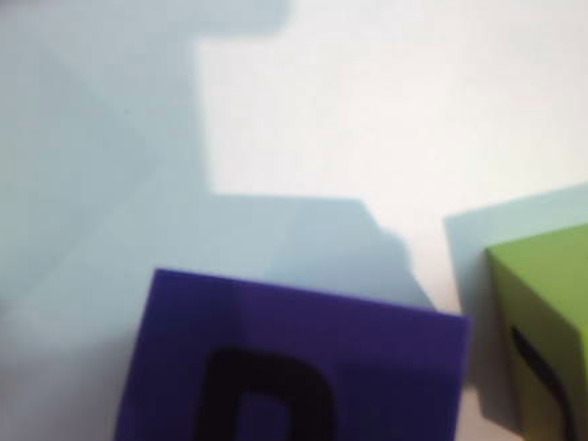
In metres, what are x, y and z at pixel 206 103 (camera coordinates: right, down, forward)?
(-0.018, -0.025, 0.130)

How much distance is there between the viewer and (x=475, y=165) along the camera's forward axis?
13.2 cm

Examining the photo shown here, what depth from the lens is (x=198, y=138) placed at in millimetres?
132

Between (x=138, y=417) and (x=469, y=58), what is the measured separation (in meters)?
0.10

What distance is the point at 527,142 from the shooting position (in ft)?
0.43

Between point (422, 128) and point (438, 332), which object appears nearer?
point (438, 332)

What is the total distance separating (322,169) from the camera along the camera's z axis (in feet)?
0.44

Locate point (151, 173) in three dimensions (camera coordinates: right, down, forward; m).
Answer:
(-0.030, -0.010, 0.134)

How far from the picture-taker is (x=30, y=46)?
12.9cm

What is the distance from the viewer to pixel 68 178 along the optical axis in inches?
5.29

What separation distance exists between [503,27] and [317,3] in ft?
0.13

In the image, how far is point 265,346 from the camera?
0.09 metres

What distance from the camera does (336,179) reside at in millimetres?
133

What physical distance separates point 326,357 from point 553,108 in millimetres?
81

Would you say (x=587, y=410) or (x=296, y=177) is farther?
(x=296, y=177)

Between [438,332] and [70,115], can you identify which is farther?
[70,115]

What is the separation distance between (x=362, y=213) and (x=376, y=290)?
19 millimetres

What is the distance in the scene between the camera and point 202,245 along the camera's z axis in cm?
13.7

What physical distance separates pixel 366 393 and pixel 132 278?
0.239ft

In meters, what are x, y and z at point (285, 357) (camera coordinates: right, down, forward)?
(-0.001, 0.020, 0.087)
